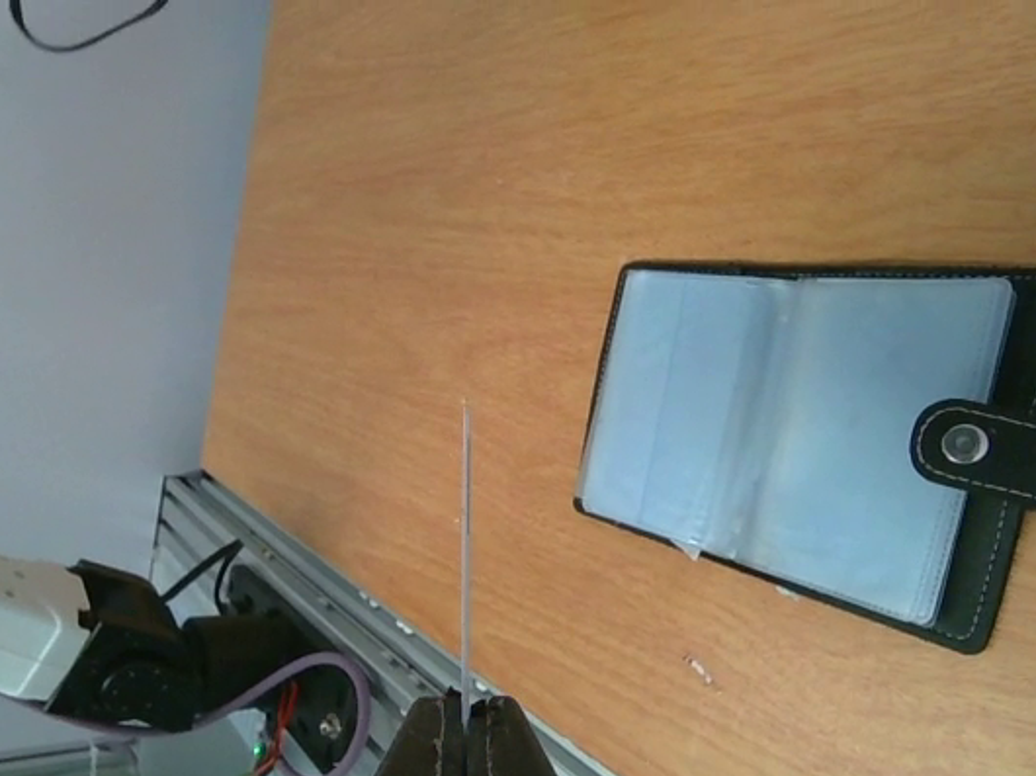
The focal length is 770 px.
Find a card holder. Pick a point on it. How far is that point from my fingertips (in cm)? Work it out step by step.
Where the fingertips would meet: pixel (464, 736), depth: about 9.5 cm
Card holder: pixel (771, 391), depth: about 25.1 cm
Forward = object depth - fingertip depth = 25.1 - 9.5 = 15.6 cm
Right of the fingertips: about 10.2 cm
Down from the fingertips: about -5.7 cm
Straight-line distance = sqrt(forward^2 + right^2 + down^2) = sqrt(15.6^2 + 10.2^2 + (-5.7)^2) = 19.5 cm
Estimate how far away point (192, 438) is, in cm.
76.9
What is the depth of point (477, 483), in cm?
38.4
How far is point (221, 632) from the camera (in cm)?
47.9
